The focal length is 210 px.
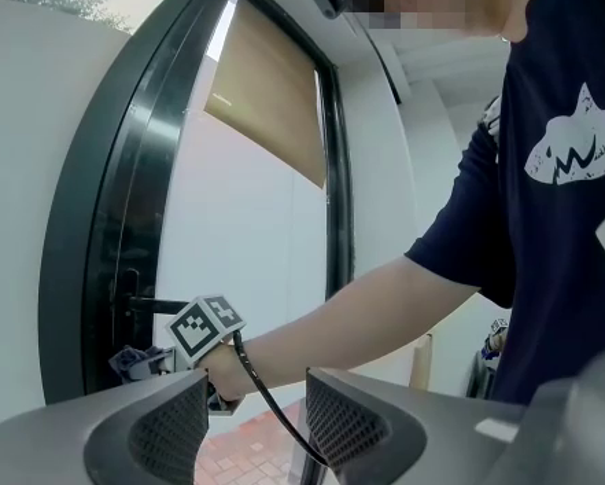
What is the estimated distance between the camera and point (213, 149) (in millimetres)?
477

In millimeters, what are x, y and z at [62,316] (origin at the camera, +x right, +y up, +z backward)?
(-322, -90, -151)

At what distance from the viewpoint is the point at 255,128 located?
1.954 feet

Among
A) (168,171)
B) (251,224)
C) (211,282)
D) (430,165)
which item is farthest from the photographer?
(430,165)

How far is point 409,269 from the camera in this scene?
250 mm

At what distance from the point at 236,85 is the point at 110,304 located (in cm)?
66.6

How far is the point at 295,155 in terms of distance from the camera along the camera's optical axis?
2.443 ft

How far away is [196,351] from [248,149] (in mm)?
552

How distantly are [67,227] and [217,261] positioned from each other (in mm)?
312

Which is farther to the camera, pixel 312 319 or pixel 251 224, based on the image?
pixel 251 224

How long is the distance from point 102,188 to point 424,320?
495mm

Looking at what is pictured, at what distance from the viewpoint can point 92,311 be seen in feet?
0.64

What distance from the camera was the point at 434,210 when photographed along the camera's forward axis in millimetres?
1244

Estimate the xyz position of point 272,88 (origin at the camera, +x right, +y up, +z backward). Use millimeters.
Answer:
(-81, 553, -674)

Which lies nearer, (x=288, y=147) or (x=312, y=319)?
(x=312, y=319)

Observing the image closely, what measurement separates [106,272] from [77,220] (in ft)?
0.30

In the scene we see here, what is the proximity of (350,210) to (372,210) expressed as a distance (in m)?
0.10

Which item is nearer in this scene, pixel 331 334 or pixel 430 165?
pixel 331 334

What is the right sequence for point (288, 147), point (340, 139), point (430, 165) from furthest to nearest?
point (430, 165), point (340, 139), point (288, 147)

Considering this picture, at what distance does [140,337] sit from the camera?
0.26 m

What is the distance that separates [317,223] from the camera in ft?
2.81

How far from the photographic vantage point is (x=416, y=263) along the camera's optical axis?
0.840 feet

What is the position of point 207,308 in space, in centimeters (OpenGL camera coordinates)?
(-11.8, -8.2, -23.3)
